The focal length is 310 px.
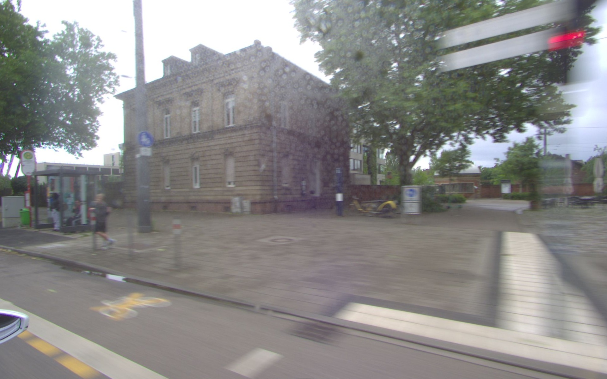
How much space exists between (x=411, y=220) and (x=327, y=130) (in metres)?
12.1

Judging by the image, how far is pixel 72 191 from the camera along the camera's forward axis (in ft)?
50.8

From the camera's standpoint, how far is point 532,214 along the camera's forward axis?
21.0 metres

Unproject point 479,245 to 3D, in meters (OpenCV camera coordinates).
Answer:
(5.13, 1.41, 9.07)

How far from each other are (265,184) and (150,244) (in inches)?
404

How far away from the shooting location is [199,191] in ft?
72.3

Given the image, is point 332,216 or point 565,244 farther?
point 332,216

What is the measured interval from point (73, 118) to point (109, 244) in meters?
26.5

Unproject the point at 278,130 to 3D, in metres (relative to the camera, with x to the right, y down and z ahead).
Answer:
(-1.62, -4.06, 20.33)

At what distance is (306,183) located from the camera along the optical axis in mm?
23205

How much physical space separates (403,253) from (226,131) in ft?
50.9

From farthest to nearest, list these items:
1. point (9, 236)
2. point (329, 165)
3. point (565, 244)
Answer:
1. point (329, 165)
2. point (9, 236)
3. point (565, 244)

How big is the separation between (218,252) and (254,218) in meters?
8.82

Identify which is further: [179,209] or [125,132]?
[125,132]

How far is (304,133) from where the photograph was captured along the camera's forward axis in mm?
23073

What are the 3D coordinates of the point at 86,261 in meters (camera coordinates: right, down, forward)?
(-5.08, 1.50, 7.26)

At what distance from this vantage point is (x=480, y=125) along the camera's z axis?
85.0 ft

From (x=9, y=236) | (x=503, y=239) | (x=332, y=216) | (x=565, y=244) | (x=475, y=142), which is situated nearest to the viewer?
(x=565, y=244)

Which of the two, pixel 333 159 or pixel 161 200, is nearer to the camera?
pixel 161 200

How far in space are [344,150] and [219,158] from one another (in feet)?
40.6

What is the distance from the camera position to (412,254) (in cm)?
780

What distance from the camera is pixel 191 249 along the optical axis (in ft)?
28.6

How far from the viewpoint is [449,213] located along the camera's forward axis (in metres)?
21.4
